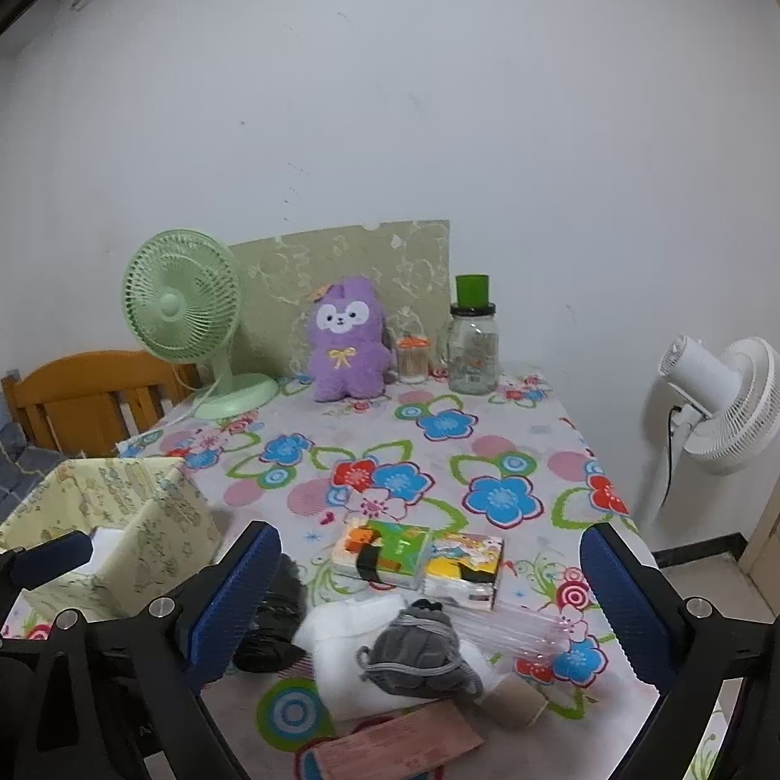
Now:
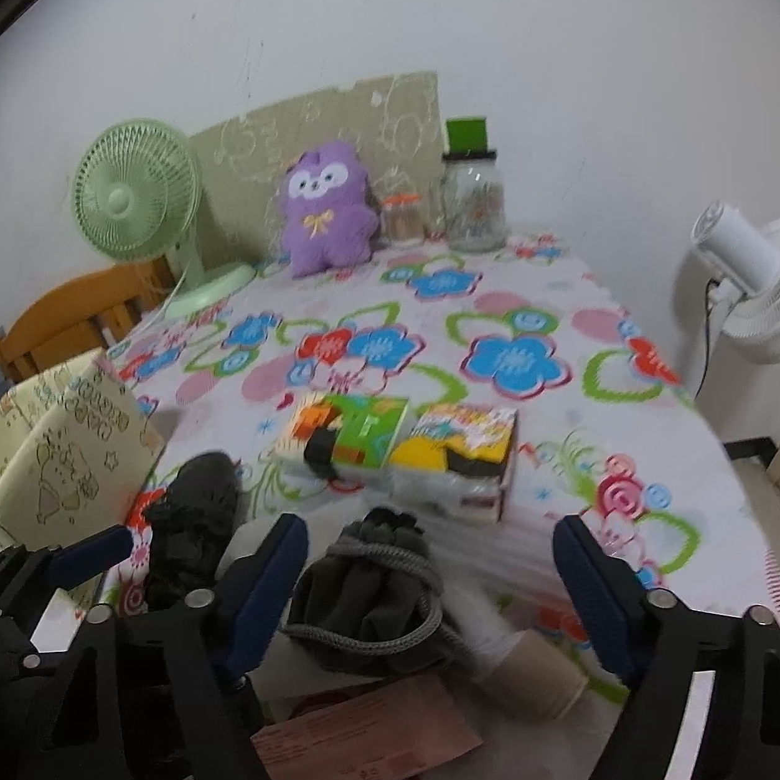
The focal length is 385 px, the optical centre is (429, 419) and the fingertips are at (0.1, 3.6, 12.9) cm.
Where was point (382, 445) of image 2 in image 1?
[413, 560]
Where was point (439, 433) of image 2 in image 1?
[454, 554]
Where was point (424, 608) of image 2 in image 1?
[451, 654]
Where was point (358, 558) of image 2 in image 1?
[412, 626]
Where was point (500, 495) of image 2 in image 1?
[492, 593]
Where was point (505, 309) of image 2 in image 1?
[496, 452]
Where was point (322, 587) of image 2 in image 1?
[393, 642]
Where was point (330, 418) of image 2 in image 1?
[373, 538]
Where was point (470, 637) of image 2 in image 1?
[476, 673]
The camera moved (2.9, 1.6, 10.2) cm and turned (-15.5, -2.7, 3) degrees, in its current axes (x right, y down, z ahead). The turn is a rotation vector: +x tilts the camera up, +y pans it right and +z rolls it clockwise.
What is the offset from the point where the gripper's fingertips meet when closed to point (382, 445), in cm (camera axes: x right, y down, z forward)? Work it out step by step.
Match in image 1: (413, 560)
Lens distortion: small
Corrected for the turn = (413, 560) rotated by (15.5, 2.7, -3) degrees = (436, 450)
Disparity in x = 436 - 382 = 54 px
Pixels from centre = 436 - 429 = 7 px
Depth = (focal length * move right - pixels from centre * move ahead) / disparity = (385 * 2.9 - 7 * 10.2) / 54 = (1116.5 - 71.4) / 54 = 1045.1 / 54 = 19.4 cm
Right of the camera = (x - centre x) * depth / focal length = (382 - 429) * 19.4 / 385 = -2.4 cm
Down from the camera = (y - centre y) * depth / focal length = (445 - 419) * 19.4 / 385 = 1.3 cm
Offset = (right, down, depth) - fingertips = (-2.4, 1.3, 19.4) - (0.1, 3.6, 12.9) = (-2.5, -2.3, 6.5) cm
Is that point where the fingertips would close? no
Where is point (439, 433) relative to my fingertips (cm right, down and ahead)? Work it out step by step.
Match in image 1: (454, 554)
Lens distortion: small
Corrected for the turn = (454, 554) rotated by (15.5, 2.7, -3) degrees = (475, 443)
Disparity in x = 475 - 439 = 36 px
Pixels from centre = 475 - 429 = 46 px
Depth = (focal length * move right - pixels from centre * move ahead) / disparity = (385 * 2.9 - 46 * 10.2) / 36 = (1116.5 - 469.2) / 36 = 647.3 / 36 = 18.0 cm
Right of the camera = (x - centre x) * depth / focal length = (439 - 429) * 18.0 / 385 = 0.5 cm
Down from the camera = (y - centre y) * depth / focal length = (433 - 419) * 18.0 / 385 = 0.7 cm
Offset = (right, down, depth) - fingertips = (0.5, 0.7, 18.0) - (0.1, 3.6, 12.9) = (0.4, -2.9, 5.1) cm
Is that point where the fingertips would close? no
